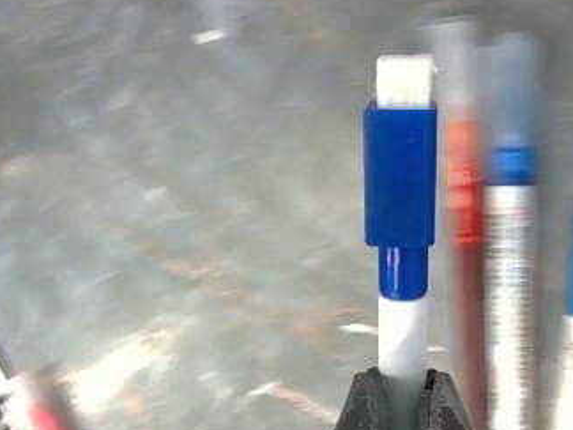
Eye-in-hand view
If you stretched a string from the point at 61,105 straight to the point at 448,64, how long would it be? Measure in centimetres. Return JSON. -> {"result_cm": 15.5}
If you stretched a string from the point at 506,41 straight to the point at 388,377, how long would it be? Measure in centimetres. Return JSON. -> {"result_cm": 12.5}
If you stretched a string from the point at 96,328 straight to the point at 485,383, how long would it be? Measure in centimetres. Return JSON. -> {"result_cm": 15.8}
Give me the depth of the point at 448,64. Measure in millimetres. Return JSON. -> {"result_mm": 227}
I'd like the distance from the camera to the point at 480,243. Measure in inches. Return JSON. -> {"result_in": 8.9}
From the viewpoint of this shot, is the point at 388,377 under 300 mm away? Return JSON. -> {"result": true}
